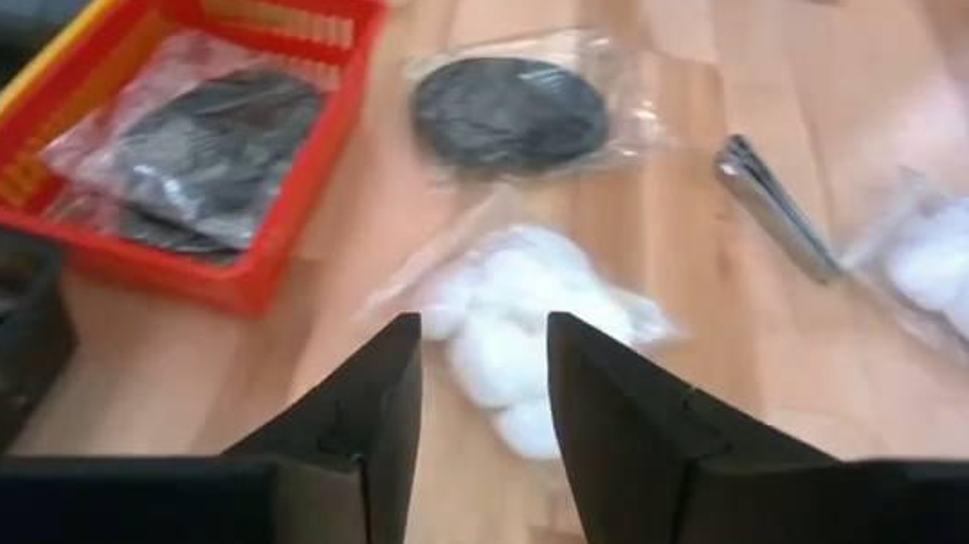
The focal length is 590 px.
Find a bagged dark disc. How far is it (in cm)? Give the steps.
Location: (510, 114)
Endpoints: (413, 117), (607, 117)
Size in pixels = 607 - 413 = 194 px
True size: about 9.9 cm
Distance from the camera = focal length * true size / size in pixels = 590 * 9.9 / 194 = 30.1 cm
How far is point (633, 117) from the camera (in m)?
0.307
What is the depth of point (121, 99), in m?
0.248
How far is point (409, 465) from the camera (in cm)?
8.6
